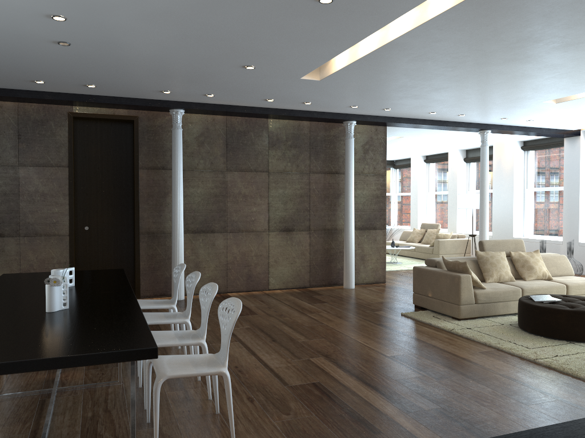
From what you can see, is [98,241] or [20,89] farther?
[98,241]

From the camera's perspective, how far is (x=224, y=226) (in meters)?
8.27

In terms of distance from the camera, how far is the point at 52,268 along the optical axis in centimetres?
736

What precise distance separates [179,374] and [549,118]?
848 cm

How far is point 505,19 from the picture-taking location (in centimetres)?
420

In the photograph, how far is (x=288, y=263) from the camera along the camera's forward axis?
28.5 ft

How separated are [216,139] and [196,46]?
3.29m

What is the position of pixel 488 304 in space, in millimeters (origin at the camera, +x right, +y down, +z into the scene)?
(2479, 1086, 6400)

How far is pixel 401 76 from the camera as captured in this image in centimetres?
606

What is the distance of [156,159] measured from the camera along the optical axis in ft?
25.8

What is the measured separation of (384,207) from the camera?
9.35 metres

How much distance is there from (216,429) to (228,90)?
15.5ft

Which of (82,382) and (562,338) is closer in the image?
(82,382)

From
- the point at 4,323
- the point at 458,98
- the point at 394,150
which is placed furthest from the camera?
the point at 394,150

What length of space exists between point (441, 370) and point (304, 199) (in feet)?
15.6

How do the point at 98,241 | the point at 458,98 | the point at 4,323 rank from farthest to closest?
the point at 98,241, the point at 458,98, the point at 4,323

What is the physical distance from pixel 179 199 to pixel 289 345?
134 inches

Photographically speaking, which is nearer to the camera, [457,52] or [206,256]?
[457,52]

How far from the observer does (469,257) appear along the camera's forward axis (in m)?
7.28

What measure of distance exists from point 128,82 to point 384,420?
506 centimetres

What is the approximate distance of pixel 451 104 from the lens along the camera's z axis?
7.78 m

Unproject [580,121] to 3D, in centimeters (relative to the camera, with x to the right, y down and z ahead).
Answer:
(533, -180, 938)

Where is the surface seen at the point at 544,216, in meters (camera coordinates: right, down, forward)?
(5.86, -0.06, 11.79)
